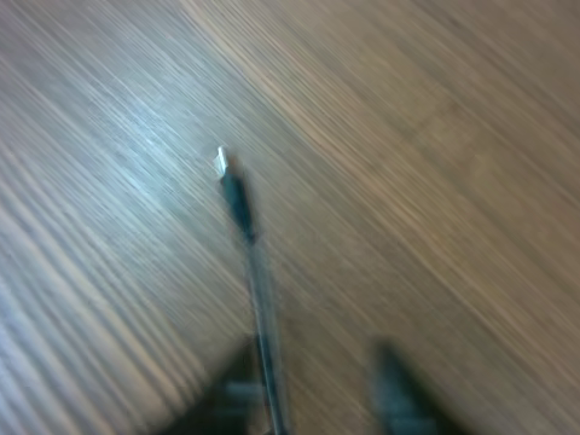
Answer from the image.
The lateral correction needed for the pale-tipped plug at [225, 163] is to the left.
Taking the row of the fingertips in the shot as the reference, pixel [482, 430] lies below it.
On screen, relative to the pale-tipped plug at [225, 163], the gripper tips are lower.
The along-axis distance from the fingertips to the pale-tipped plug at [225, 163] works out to 14cm.
